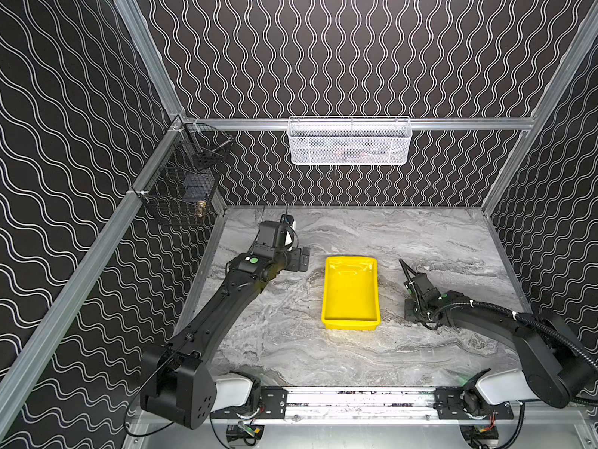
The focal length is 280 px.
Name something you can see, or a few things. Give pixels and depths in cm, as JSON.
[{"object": "yellow plastic bin", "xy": [351, 301], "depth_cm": 93.0}, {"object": "aluminium base rail", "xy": [400, 403], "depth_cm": 77.4}]
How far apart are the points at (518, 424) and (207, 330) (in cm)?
78.6
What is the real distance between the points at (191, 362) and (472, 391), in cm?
62.9
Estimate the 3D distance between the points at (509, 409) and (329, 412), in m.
0.487
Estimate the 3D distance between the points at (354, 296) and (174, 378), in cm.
59.2
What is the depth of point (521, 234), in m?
1.026
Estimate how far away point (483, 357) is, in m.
0.842
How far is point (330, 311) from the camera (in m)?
0.929
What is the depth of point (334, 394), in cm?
78.6
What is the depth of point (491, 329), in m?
0.540
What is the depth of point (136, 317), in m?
0.756
